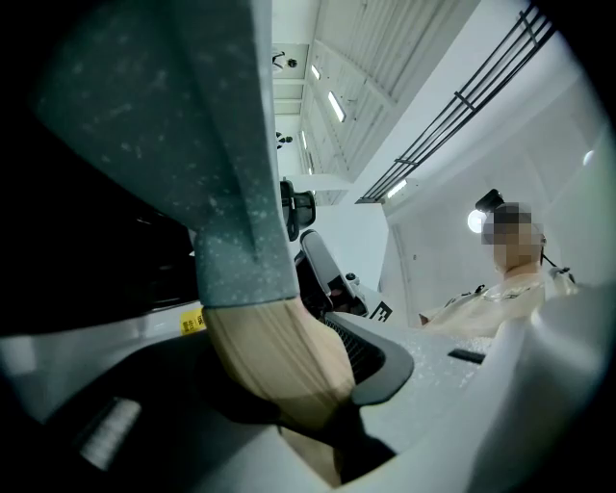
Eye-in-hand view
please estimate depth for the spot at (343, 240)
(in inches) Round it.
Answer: Depth: 129 in.
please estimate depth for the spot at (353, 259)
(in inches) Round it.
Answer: Depth: 129 in.
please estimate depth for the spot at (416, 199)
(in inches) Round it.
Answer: Depth: 140 in.
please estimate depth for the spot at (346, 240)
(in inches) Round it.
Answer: Depth: 130 in.
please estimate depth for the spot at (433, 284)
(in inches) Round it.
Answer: Depth: 152 in.
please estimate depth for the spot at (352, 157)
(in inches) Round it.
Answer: Depth: 109 in.
